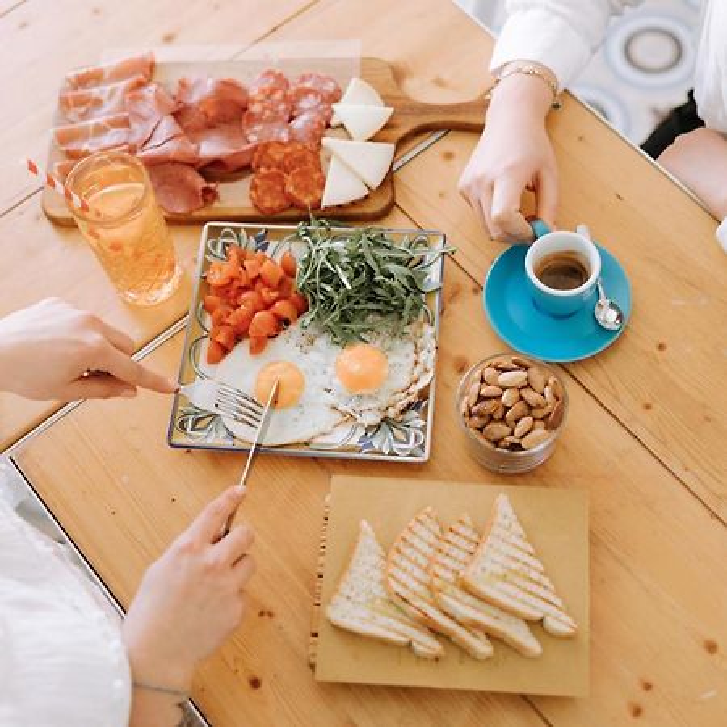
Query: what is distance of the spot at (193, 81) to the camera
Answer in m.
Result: Roughly 1.462 m.
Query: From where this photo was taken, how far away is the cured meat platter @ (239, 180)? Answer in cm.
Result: Its depth is about 141.7 cm.
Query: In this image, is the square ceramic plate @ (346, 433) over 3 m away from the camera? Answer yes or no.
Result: No
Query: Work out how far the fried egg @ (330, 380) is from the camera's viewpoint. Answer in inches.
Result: Its depth is about 50.7 in.
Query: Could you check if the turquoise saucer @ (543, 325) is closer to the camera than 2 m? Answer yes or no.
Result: Yes
